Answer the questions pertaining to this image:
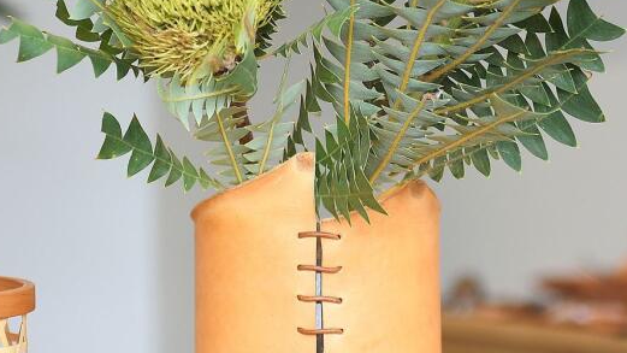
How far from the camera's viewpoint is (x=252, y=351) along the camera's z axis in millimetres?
895

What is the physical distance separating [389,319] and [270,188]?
0.33ft

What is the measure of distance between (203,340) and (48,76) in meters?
2.95

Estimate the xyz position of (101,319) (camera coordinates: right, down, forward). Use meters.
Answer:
(-0.53, 0.36, 3.89)

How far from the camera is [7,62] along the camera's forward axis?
148 inches

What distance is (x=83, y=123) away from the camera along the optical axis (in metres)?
3.86

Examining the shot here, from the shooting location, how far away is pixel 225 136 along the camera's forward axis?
0.89 m

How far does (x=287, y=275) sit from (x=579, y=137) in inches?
87.9

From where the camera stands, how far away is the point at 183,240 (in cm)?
378

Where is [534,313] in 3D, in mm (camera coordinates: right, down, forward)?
(378, 234, 2673)

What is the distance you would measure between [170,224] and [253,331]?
300 centimetres

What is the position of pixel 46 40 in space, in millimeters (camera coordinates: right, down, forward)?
(-141, -72, 834)

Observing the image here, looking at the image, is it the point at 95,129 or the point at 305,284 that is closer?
the point at 305,284

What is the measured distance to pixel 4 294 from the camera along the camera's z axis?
0.86m

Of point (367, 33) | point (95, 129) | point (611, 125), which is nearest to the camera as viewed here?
point (367, 33)

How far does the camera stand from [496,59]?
0.88 metres

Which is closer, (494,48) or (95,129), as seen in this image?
(494,48)

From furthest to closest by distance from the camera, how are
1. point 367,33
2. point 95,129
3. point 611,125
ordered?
point 95,129, point 611,125, point 367,33

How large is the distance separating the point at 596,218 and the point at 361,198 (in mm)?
2489

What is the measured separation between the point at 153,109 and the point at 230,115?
313 cm

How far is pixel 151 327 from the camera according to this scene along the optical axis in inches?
155

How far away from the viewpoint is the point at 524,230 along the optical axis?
3.51m
